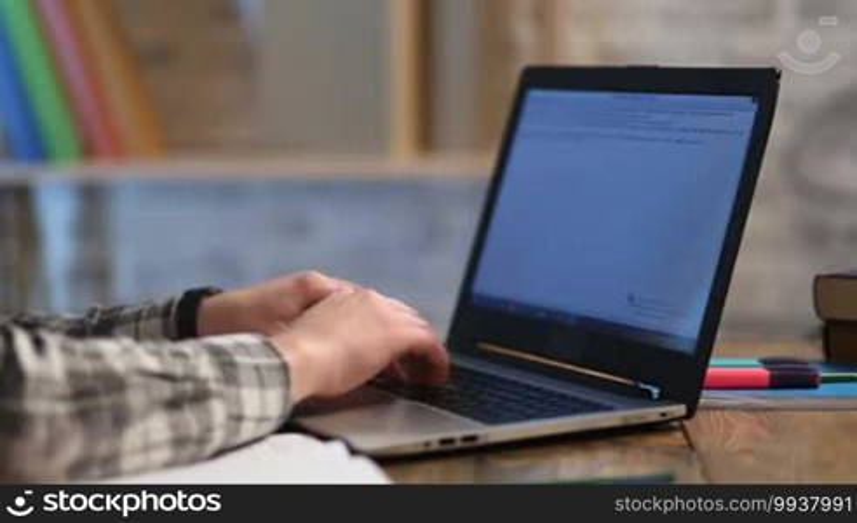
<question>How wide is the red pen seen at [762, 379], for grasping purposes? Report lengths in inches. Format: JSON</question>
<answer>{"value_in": 0.6}</answer>
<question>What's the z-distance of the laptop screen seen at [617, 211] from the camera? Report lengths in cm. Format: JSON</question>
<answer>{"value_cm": 182.6}</answer>
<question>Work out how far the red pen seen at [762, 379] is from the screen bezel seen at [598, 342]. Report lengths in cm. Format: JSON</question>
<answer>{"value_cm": 15.3}</answer>
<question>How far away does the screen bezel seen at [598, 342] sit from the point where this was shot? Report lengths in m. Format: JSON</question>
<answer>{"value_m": 1.802}</answer>
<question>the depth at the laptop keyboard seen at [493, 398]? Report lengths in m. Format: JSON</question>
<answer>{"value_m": 1.730}</answer>
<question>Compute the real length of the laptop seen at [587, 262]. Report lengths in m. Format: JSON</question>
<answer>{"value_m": 0.398}</answer>
